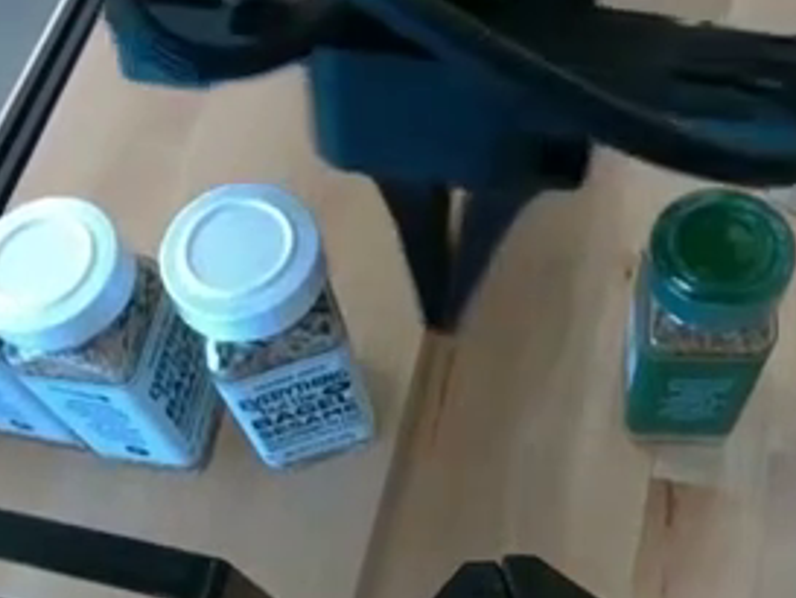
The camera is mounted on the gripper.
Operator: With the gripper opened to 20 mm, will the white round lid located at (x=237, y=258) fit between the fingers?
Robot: No.
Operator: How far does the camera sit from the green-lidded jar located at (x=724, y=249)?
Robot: 288 mm.
